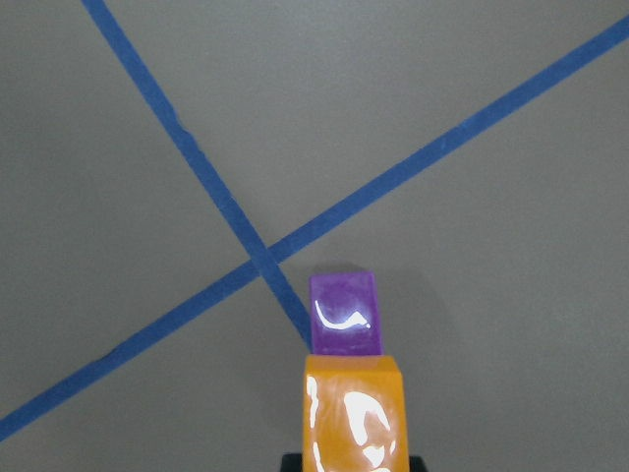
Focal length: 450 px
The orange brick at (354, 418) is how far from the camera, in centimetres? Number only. 14.2
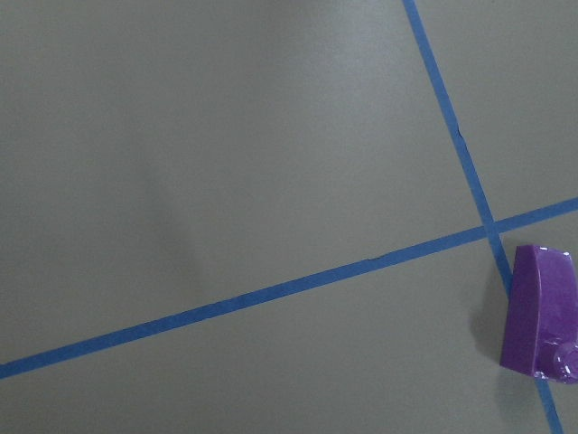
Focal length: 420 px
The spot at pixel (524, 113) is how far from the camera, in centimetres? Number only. 35.5
